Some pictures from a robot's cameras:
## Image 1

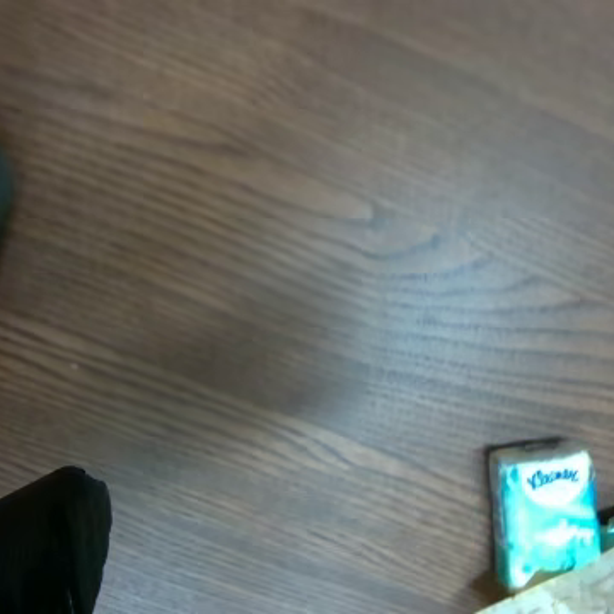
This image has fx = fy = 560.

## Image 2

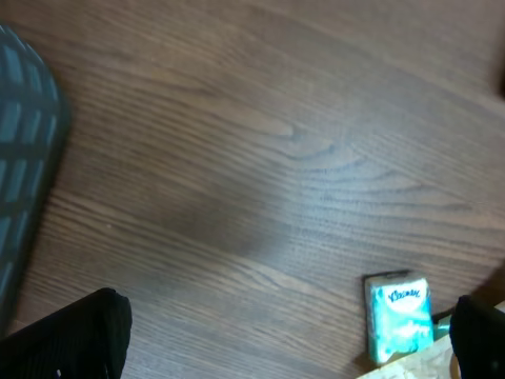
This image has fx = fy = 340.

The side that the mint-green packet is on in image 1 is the right.
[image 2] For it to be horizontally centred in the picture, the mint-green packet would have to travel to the left.
